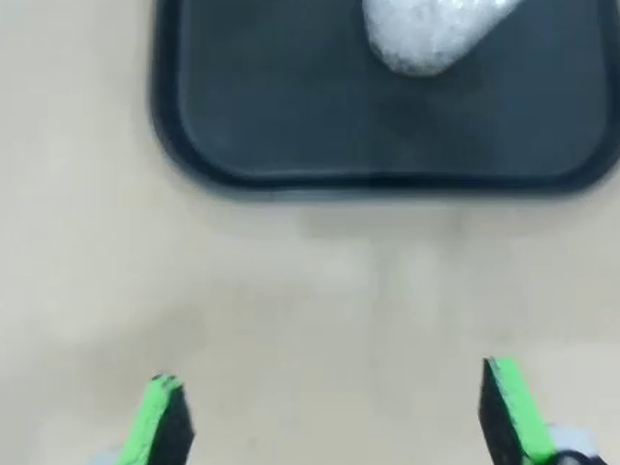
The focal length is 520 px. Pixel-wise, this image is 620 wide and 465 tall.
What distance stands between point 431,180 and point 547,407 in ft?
0.432

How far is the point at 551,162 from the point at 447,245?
0.073m

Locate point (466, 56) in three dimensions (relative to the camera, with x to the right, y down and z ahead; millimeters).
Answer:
(83, -97, 265)

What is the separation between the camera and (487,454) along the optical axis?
23.5 centimetres

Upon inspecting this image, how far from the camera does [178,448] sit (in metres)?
0.120

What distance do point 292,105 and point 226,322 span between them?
0.389 ft

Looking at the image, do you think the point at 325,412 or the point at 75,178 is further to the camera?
the point at 75,178

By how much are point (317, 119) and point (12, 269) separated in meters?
0.199

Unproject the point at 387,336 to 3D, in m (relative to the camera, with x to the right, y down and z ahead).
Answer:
(0.038, 0.051, 0.251)

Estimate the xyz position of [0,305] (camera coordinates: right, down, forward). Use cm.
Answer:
(-18.8, 4.1, 27.5)

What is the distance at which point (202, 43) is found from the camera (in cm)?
28.2

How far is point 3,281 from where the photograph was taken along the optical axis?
277 millimetres

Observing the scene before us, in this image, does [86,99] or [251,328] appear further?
[86,99]

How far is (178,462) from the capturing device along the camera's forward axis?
117mm

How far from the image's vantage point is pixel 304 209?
0.263m

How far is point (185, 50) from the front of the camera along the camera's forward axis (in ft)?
0.921

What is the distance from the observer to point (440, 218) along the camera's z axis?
0.257 meters

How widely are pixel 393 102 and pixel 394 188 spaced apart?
0.155ft

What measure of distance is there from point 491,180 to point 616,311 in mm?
98

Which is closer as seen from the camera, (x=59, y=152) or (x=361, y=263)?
(x=361, y=263)

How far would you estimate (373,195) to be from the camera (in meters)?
0.260
